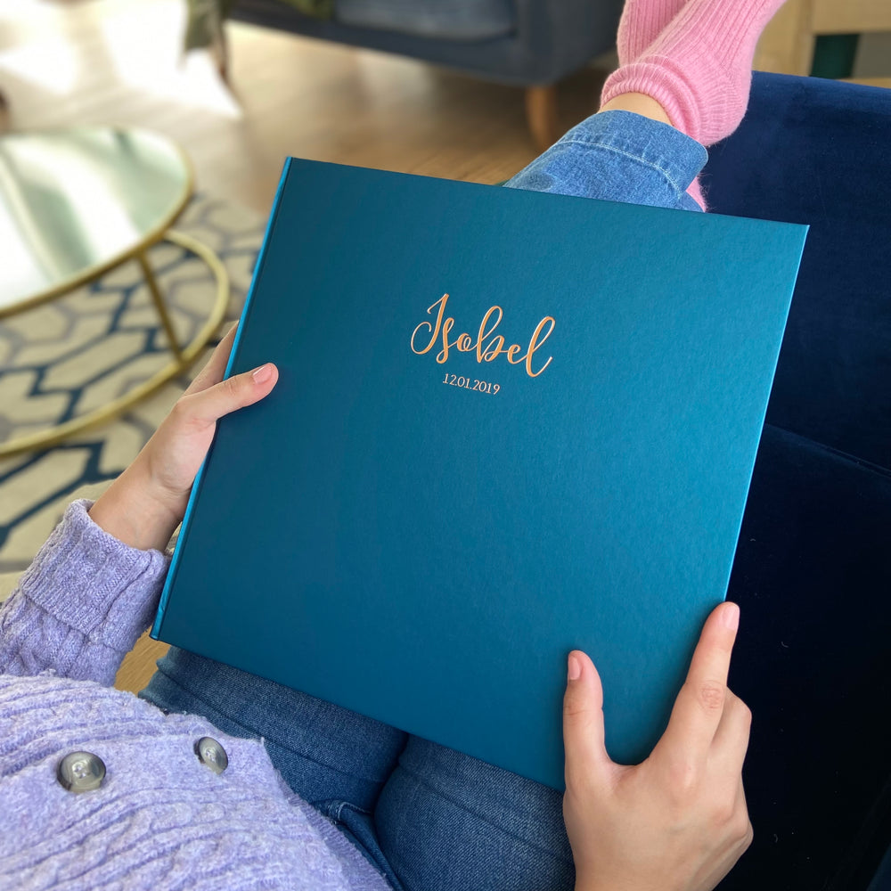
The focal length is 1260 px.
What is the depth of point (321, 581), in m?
0.68
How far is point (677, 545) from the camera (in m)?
0.61
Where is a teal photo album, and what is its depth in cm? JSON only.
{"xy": [482, 453], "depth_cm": 64.3}
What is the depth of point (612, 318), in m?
0.62
